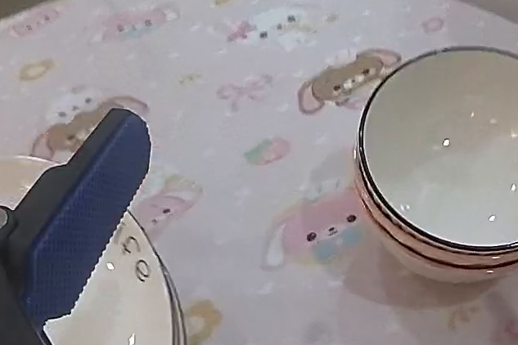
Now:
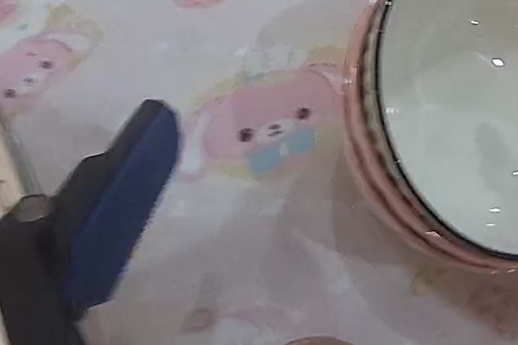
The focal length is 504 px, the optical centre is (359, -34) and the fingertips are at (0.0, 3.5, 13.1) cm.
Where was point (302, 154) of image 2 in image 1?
[353, 244]
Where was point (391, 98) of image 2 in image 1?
[387, 180]
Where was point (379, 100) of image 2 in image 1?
[371, 178]
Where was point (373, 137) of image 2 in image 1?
[381, 208]
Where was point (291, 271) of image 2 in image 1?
[354, 322]
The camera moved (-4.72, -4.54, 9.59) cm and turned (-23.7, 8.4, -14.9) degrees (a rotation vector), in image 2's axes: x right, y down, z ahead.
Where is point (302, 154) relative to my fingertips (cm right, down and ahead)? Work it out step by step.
Same point in image 1: (353, 244)
Lens distortion: too large to triangulate
Estimated depth ≈ 20.1 cm
Right of the camera ≈ -2.4 cm
Down from the camera ≈ 8.0 cm
From the fingertips = (right, down, depth) - fingertips = (-2.4, 8.0, 20.1) - (0.0, 3.5, 13.1) = (-2.4, 4.5, 7.0) cm
Between the fingers? no
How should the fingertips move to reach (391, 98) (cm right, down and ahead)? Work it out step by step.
Same point in image 1: (387, 180)
Lens distortion: too large to triangulate
Estimated depth ≈ 17.0 cm
Right of the camera = (x - centre x) · depth / focal length = (391 - 359) · 17.0 / 504 = 1.1 cm
Down from the camera = (y - centre y) · depth / focal length = (98 - (-34)) · 17.0 / 504 = 4.5 cm
From the fingertips = (right, down, depth) - fingertips = (1.1, 4.5, 17.0) - (0.0, 3.5, 13.1) = (1.1, 1.0, 3.9) cm
Between the fingers? no
